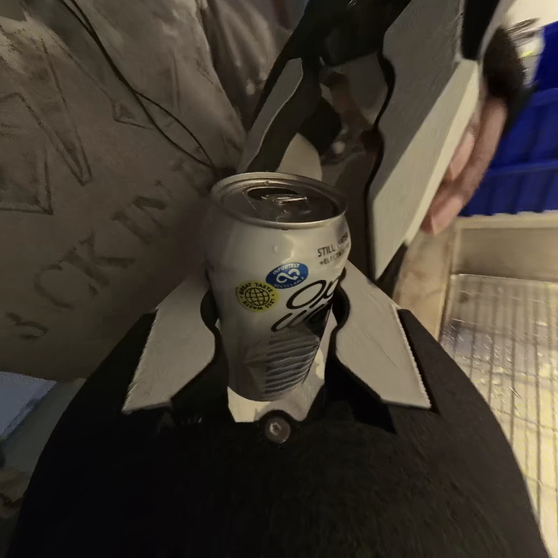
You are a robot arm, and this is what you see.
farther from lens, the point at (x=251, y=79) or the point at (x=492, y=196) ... point at (x=492, y=196)
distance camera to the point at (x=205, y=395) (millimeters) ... 68
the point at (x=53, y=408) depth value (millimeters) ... 280
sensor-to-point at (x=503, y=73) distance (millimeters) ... 91
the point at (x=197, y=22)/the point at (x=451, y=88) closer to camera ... point at (x=451, y=88)
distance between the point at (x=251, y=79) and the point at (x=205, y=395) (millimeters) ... 271
